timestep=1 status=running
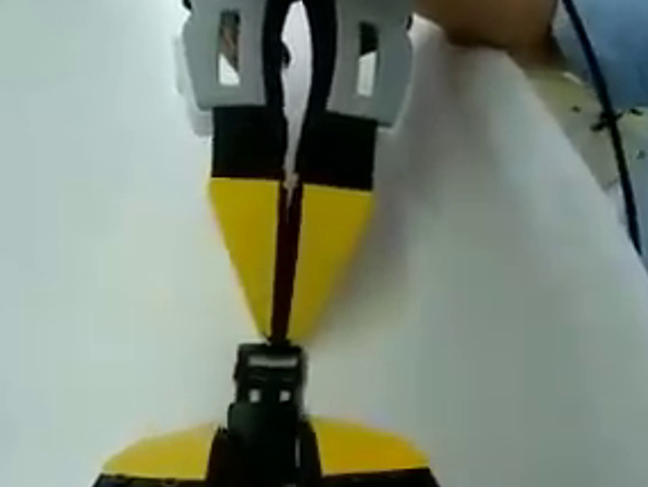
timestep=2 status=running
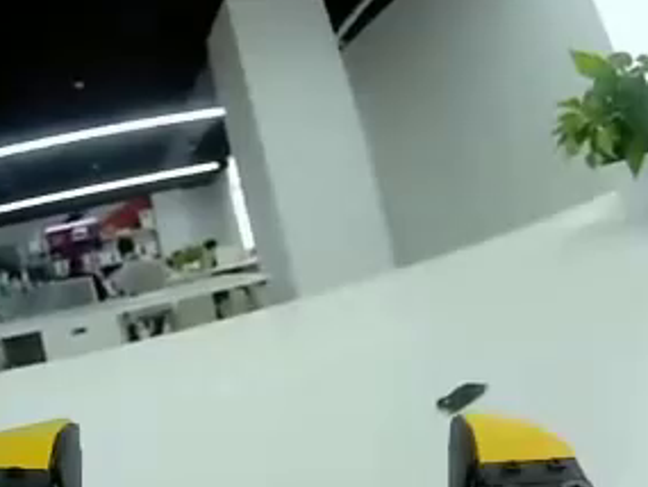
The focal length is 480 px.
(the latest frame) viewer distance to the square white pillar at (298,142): 2.903 meters.
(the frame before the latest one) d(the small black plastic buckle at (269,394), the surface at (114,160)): 0.147 meters.
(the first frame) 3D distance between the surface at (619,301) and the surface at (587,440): 0.067 meters.
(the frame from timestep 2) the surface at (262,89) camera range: 2.840 meters.
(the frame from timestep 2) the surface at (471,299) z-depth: 0.668 meters.
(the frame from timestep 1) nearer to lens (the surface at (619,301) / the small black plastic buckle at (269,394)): The small black plastic buckle at (269,394).
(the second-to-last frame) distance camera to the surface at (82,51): 0.298 meters.
